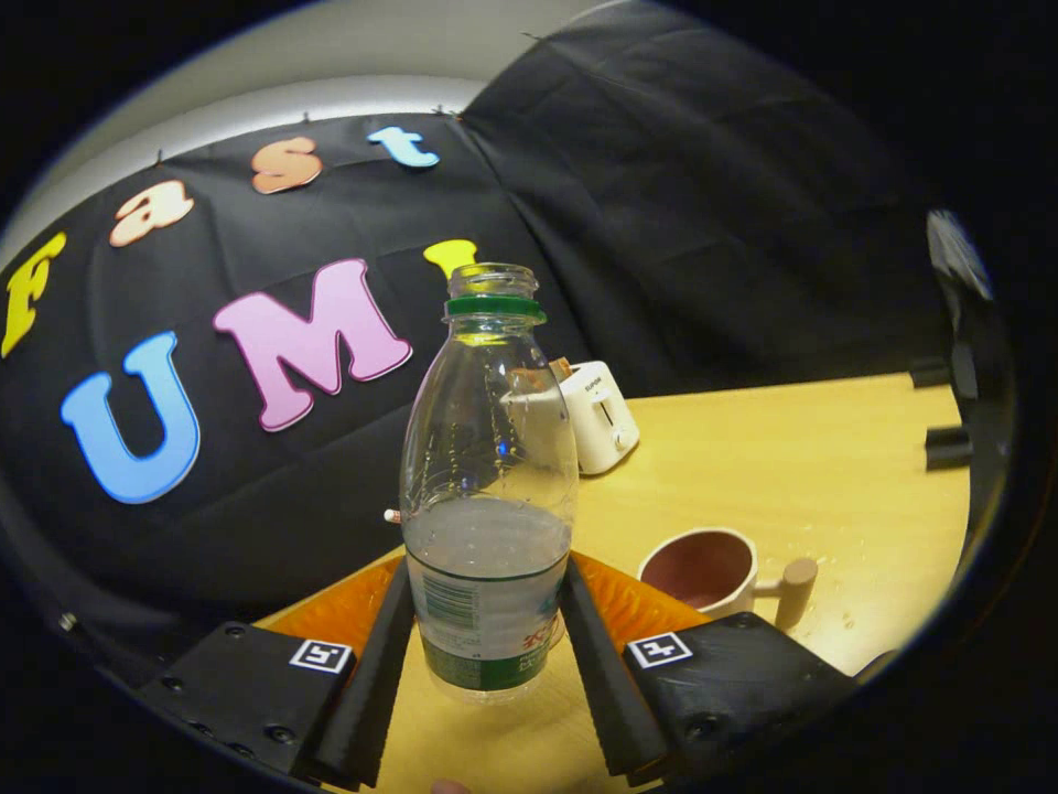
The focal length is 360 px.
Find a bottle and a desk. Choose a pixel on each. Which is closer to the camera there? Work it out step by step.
Bottle: at (488, 485), depth ≈ 10.2 cm
Desk: at (801, 463), depth ≈ 29.6 cm
Compare the depths: 10.2 < 29.6
Closer to the camera: bottle
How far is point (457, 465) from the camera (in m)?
0.103
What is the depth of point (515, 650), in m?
0.106
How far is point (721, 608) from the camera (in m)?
0.132
